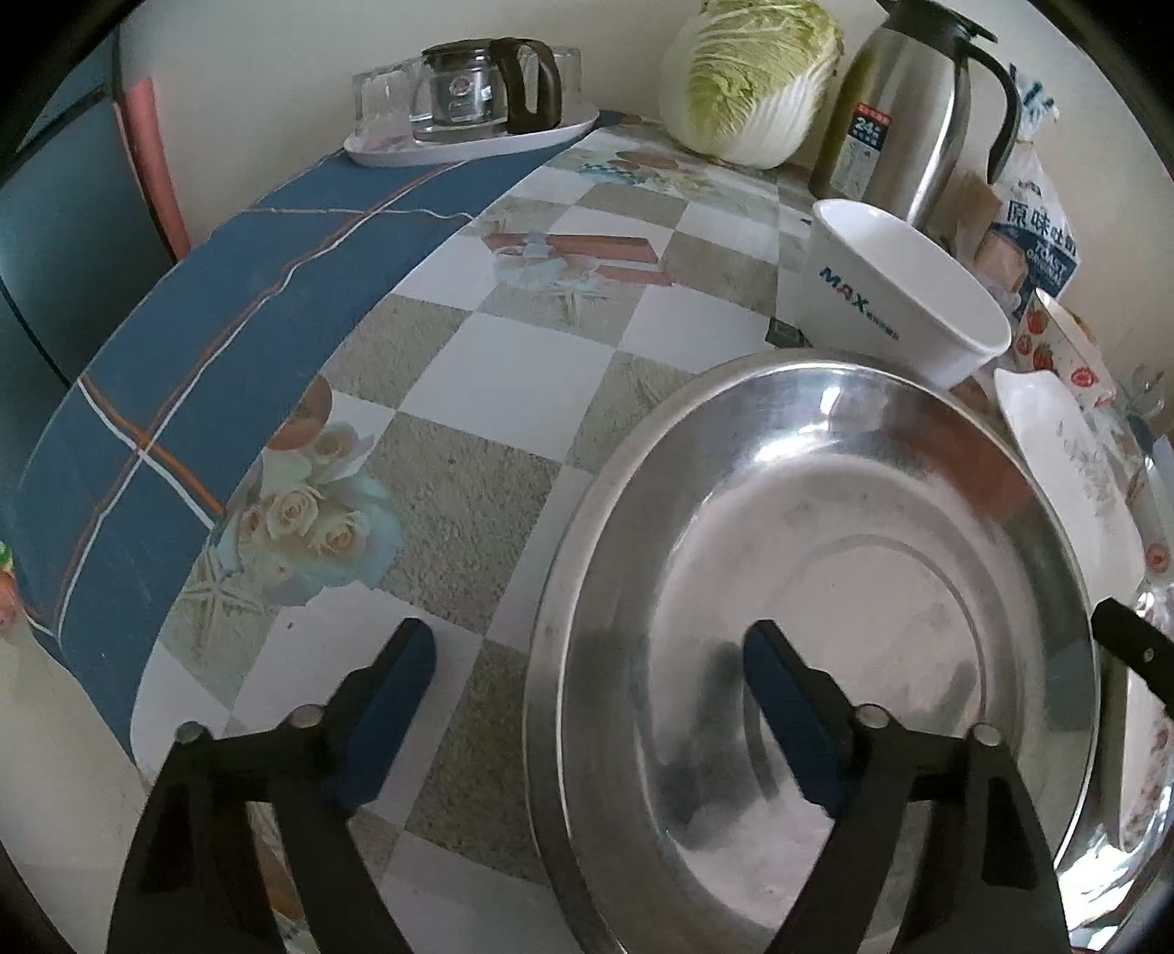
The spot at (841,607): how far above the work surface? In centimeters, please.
0.0 cm.

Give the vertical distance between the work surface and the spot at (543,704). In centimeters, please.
3.3 cm.

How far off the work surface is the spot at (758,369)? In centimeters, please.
3.2 cm.

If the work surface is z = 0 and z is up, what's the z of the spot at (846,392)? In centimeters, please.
2.4 cm.

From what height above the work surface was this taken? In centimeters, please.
12.5 cm.

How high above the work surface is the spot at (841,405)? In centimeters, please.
1.9 cm.

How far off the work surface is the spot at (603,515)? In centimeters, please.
3.2 cm.

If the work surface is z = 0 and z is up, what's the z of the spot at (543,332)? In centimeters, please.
0.0 cm.

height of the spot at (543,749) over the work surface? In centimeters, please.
3.3 cm.

